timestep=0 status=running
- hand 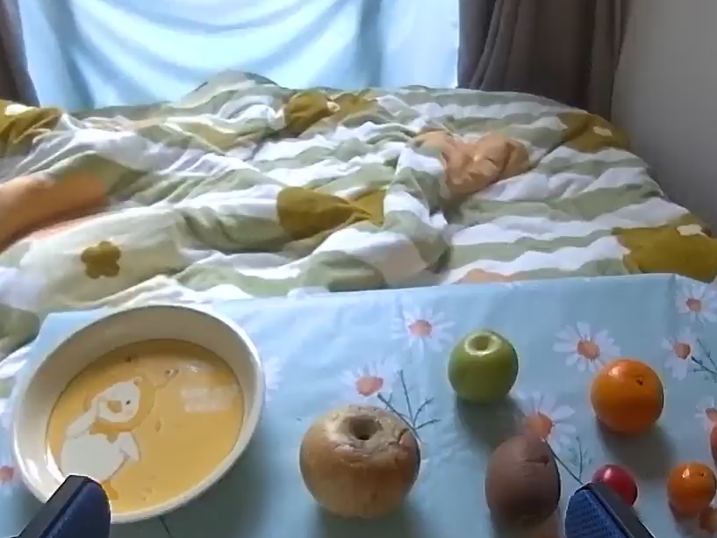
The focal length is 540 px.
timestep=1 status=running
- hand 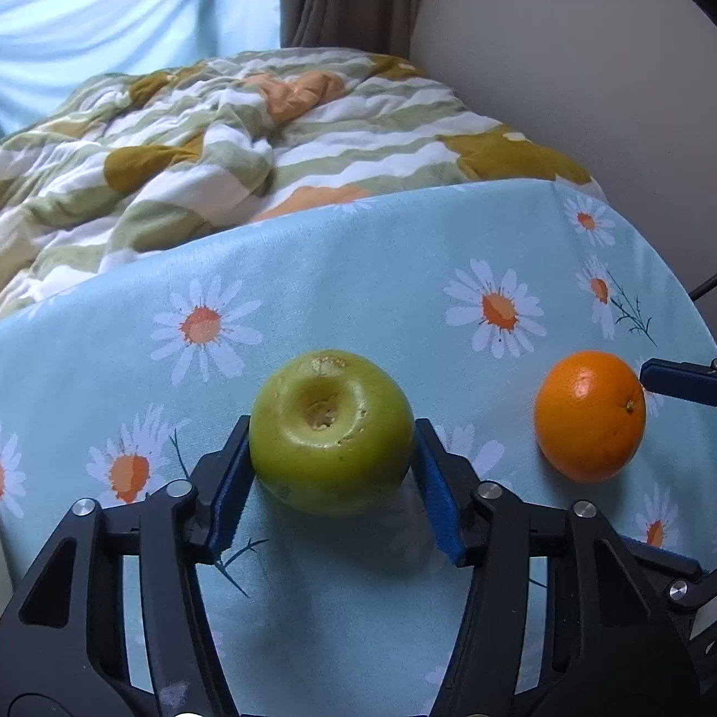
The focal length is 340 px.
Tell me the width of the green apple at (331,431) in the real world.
4.7 centimetres
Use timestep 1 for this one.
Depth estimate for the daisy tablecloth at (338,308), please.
15.6 centimetres
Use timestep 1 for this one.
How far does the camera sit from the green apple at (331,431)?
8.7 centimetres
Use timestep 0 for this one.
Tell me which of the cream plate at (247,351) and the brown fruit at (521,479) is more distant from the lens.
The cream plate
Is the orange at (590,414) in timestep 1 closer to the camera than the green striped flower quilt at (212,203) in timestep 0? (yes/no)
Yes
